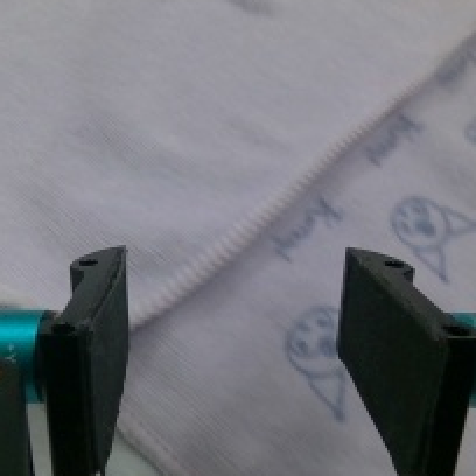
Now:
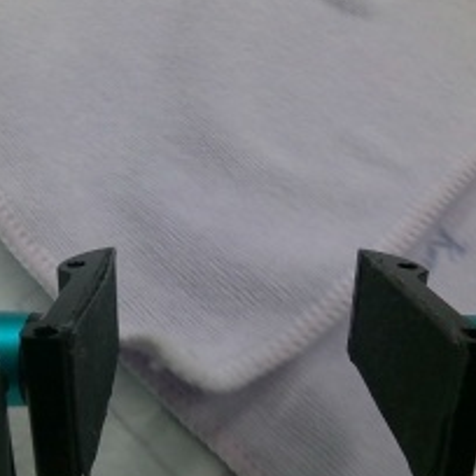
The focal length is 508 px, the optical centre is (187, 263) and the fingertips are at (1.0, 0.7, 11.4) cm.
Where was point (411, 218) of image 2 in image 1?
[285, 188]
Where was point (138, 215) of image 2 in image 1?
[38, 199]
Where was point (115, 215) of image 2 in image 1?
[17, 200]
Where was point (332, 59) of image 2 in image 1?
[231, 54]
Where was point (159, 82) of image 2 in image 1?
[69, 84]
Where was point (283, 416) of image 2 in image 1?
[153, 365]
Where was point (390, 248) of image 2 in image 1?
[264, 216]
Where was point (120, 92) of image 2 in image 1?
[31, 93]
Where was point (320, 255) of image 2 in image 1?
[197, 224]
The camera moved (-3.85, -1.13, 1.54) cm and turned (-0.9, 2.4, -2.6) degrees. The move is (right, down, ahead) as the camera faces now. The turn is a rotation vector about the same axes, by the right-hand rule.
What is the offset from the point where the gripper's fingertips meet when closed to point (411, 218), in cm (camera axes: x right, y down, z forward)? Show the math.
In image 1: (285, 188)
Lens distortion: small
Corrected for the turn = (285, 188) rotated by (0.9, -2.4, 2.6) degrees = (267, 184)
Parallax in x = 267 - 411 = -144 px
Pixels from centre = 267 - 187 = 80 px
Depth = (focal length × move right - pixels from centre × move ahead) / parallax = (508 × (-3.85) - 80 × 1.54) / (-144) = (-1955.8 - 123.2) / (-144) = -2079 / (-144) = 14.4 cm
Right of the camera = (x - centre x) × depth / focal length = (411 - 187) × 14.4 / 508 = 6.3 cm
Down from the camera = (y - centre y) × depth / focal length = (218 - 263) × 14.4 / 508 = -1.3 cm
Offset = (right, down, depth) - fingertips = (6.3, -1.3, 14.4) - (1.0, 0.7, 11.4) = (5.3, -2.0, 3.0) cm
Between the fingers? no
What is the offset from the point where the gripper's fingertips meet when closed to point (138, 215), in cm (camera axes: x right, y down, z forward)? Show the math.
In image 1: (38, 199)
Lens distortion: small
Corrected for the turn = (38, 199) rotated by (0.9, -2.4, 2.6) degrees = (18, 183)
Parallax in x = 18 - 138 = -120 px
Pixels from centre = 18 - 187 = -169 px
Depth = (focal length × move right - pixels from centre × move ahead) / parallax = (508 × (-3.85) - (-169) × 1.54) / (-120) = (-1955.8 - (-260.26)) / (-120) = -1695.54 / (-120) = 14.1 cm
Right of the camera = (x - centre x) × depth / focal length = (138 - 187) × 14.1 / 508 = -1.4 cm
Down from the camera = (y - centre y) × depth / focal length = (215 - 263) × 14.1 / 508 = -1.3 cm
Offset = (right, down, depth) - fingertips = (-1.4, -1.3, 14.1) - (1.0, 0.7, 11.4) = (-2.4, -2.0, 2.7) cm
Between the fingers? no
